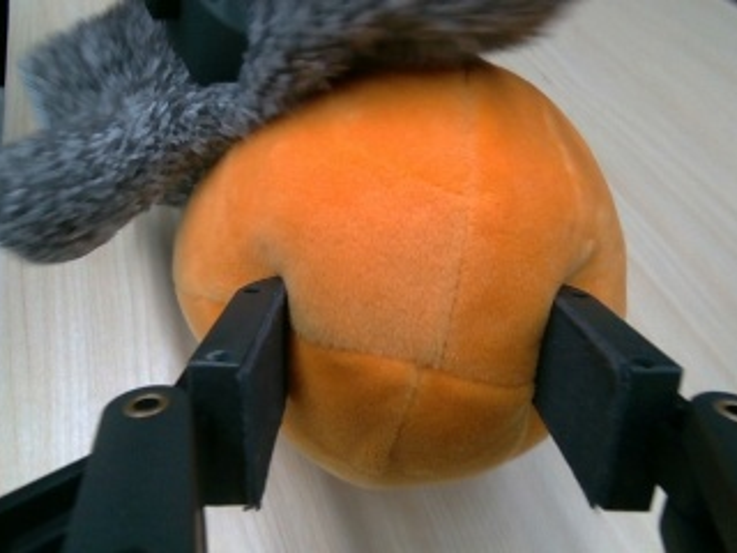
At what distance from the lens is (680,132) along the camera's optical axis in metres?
0.329

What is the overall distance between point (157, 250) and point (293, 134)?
0.506 feet

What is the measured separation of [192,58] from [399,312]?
7.6cm

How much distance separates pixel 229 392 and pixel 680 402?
0.062m

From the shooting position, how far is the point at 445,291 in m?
0.080

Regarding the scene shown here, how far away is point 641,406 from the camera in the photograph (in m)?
0.069

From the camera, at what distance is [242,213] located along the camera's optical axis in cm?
11.2

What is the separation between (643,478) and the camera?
0.073 m

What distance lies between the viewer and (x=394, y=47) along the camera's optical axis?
101mm

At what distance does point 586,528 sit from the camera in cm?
17.4

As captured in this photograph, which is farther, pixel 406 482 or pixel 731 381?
pixel 731 381

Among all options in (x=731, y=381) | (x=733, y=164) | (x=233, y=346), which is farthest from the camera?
(x=733, y=164)

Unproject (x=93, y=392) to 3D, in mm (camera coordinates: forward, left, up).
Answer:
(188, 105, -44)

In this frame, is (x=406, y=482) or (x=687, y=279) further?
(x=687, y=279)

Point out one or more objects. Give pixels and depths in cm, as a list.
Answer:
- orange ball (413, 220): 8.1 cm

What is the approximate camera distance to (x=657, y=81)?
14.44 inches

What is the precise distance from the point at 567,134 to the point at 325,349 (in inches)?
2.48

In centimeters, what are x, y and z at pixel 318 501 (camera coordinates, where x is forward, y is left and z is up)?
(17.1, 1.7, -7.7)
